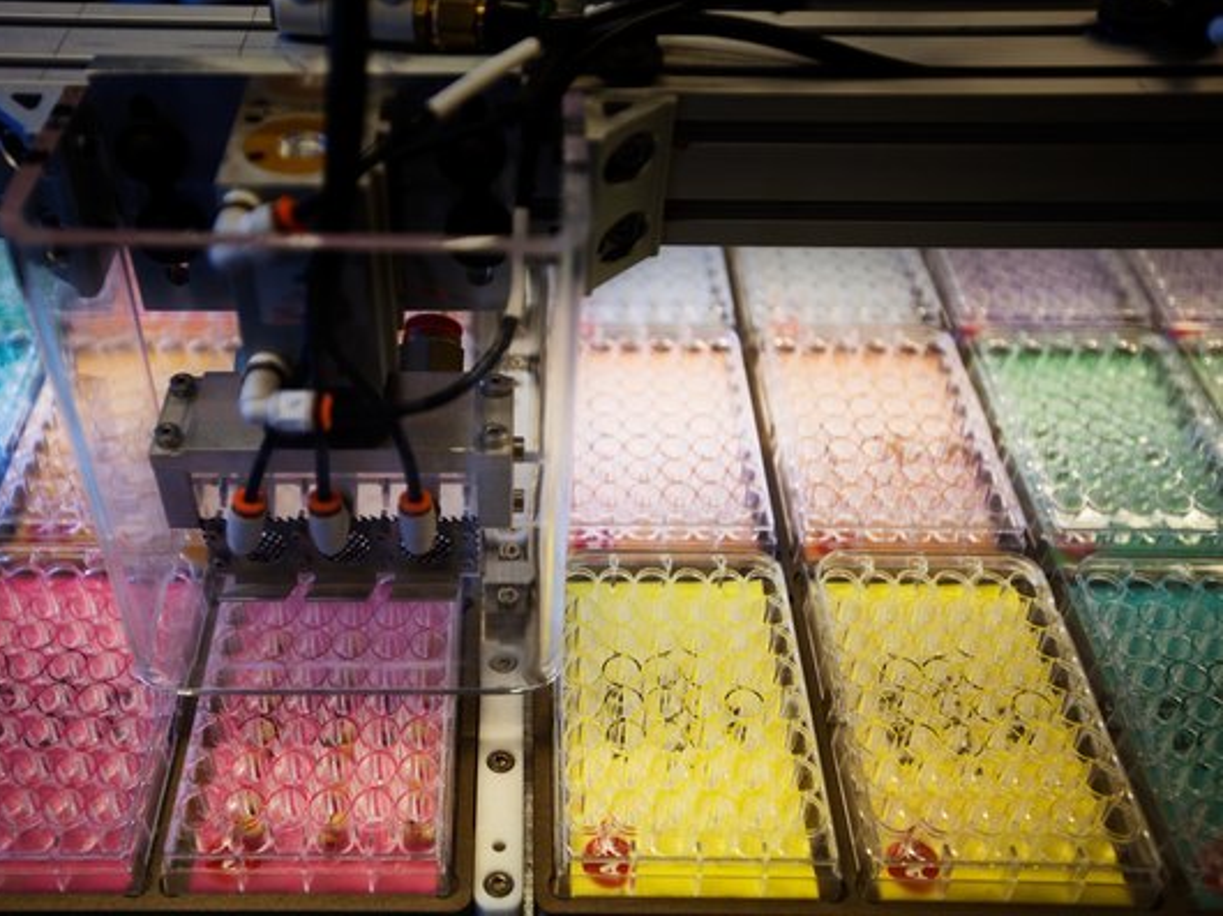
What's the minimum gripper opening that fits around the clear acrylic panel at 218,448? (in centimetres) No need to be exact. 20 cm wide.
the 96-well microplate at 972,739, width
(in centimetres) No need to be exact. I'd estimate 9 cm.
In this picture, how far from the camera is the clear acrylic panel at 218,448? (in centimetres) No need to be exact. It's about 53 cm away.
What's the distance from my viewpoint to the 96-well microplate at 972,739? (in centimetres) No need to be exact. 59 cm, roughly.
